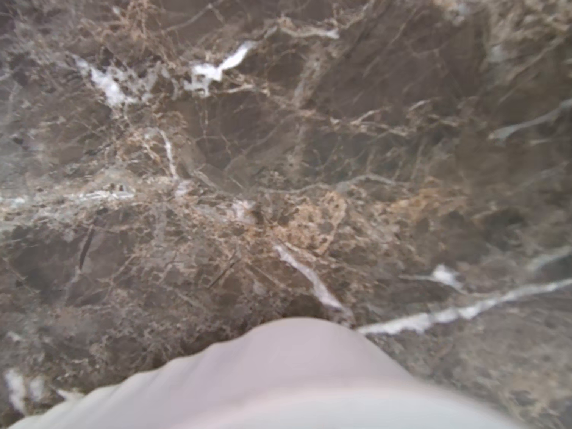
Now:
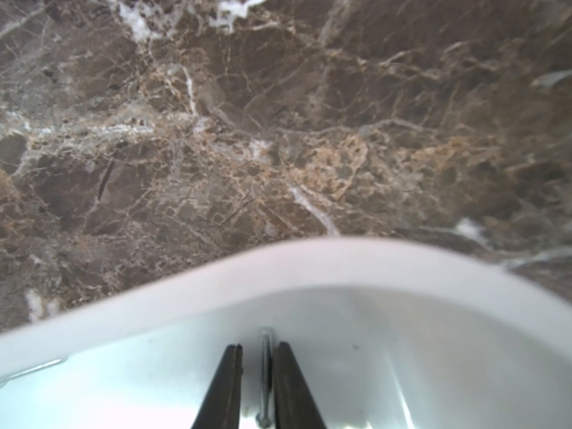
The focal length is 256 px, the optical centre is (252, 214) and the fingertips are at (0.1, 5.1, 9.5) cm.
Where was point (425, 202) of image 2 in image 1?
[403, 252]
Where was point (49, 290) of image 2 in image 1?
[31, 368]
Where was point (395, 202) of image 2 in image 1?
[375, 253]
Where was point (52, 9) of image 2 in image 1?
[19, 74]
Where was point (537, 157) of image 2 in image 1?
[498, 204]
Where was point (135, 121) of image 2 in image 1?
[114, 186]
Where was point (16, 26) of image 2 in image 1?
out of view
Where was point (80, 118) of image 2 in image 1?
[55, 185]
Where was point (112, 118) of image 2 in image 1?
[90, 185]
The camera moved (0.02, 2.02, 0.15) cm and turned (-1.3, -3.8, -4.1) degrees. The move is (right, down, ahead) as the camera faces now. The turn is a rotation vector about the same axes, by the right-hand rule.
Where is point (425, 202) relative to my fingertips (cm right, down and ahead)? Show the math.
In image 1: (403, 252)
Lens distortion: small
Corrected for the turn = (403, 252) rotated by (1.3, 3.8, 4.1) degrees = (423, 259)
Parallax in y = 259 - 202 = 57 px
Pixels from centre = 259 - 214 = 45 px
Depth = (focal length * move down - pixels from centre * move ahead) / parallax = (256 * 2.02 - 45 * 0.15) / 57 = (517.12 - 6.75) / 57 = 510.37 / 57 = 9.0 cm
Right of the camera = (x - centre x) * depth / focal length = (425 - 252) * 9.0 / 256 = 6.1 cm
Down from the camera = (y - centre y) * depth / focal length = (202 - 214) * 9.0 / 256 = -0.4 cm
From the fingertips = (right, down, depth) - fingertips = (6.1, -0.4, 9.0) - (0.1, 5.1, 9.5) = (6.0, -5.5, -0.5) cm
Between the fingers? no
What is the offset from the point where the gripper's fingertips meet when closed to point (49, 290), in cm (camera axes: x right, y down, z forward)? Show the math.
In image 1: (31, 368)
Lens distortion: small, but non-square pixels can throw off triangulation
Depth by eye ≈ 11.4 cm
Right of the camera ≈ -9.1 cm
Down from the camera ≈ 3.1 cm
From the fingertips = (right, down, depth) - fingertips = (-9.1, 3.1, 11.4) - (0.1, 5.1, 9.5) = (-9.2, -2.0, 1.9) cm
Between the fingers? no
